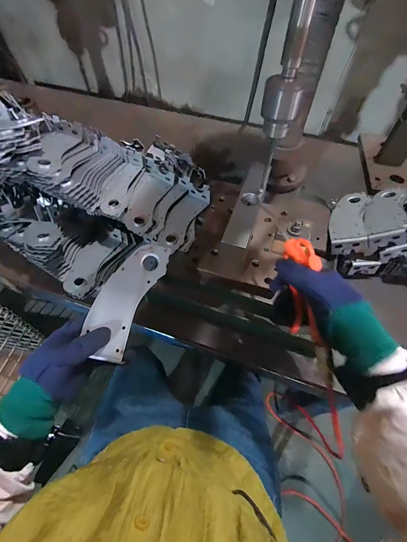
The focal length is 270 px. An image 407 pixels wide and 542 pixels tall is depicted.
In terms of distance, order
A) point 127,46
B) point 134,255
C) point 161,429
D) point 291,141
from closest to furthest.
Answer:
point 134,255
point 161,429
point 291,141
point 127,46

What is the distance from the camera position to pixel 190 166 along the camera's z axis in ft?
2.261

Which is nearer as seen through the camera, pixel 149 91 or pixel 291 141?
pixel 291 141

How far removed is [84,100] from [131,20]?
0.554 meters

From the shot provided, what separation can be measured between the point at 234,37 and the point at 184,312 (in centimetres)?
130.1

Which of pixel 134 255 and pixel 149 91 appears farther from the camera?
pixel 149 91

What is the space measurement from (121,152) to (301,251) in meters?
0.471

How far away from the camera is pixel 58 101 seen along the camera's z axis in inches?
34.90

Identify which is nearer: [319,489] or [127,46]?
[319,489]

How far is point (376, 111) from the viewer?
3.538ft

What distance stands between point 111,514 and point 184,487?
0.071 metres

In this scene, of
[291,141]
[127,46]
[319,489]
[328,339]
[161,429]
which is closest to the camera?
[328,339]

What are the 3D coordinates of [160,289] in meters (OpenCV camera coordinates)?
(-0.089, 0.037, 0.557)

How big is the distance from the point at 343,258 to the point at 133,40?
130.2 cm

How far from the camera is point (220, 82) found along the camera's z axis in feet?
4.314

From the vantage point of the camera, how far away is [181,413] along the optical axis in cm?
54.9

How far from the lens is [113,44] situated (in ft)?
4.166

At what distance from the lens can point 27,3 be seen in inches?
49.08

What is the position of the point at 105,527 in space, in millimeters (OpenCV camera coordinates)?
(-82, 215, 227)

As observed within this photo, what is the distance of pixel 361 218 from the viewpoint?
22.84 inches

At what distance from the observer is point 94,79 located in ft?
4.732

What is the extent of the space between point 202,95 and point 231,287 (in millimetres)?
1242

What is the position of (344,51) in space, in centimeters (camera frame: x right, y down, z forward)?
(52.3, -81.1, 100.0)
